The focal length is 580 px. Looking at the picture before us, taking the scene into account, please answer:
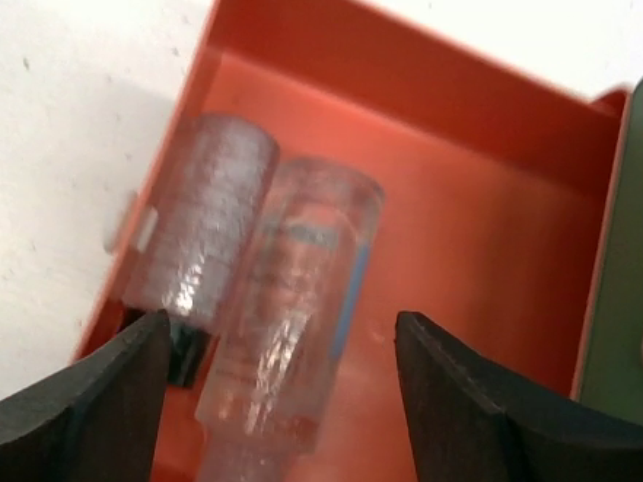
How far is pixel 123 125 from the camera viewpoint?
279 mm

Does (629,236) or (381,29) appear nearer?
(629,236)

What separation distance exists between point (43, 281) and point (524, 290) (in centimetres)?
21.3

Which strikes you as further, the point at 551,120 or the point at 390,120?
the point at 390,120

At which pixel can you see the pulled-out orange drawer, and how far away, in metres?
(426, 73), 0.217 metres

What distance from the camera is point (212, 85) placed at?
0.229m

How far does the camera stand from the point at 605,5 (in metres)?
0.407

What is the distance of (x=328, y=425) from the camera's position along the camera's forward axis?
0.219 m

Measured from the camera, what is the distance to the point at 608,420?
0.264 ft

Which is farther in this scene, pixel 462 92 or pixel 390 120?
pixel 390 120

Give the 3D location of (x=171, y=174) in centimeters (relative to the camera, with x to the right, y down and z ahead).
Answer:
(-5.0, -2.2, 18.7)

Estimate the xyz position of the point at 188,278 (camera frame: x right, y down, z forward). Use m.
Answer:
(-0.042, 0.012, 0.180)

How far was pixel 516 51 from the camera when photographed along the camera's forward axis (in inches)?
14.68

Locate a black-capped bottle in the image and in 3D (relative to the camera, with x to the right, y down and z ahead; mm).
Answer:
[203,219], at (-39, -7, 185)

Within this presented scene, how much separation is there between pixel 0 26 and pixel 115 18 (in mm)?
55

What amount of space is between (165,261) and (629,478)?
151mm

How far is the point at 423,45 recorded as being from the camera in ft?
0.669

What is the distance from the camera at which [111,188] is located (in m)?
0.271

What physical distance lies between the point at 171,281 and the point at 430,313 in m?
0.113

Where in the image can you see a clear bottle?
[293, 290]
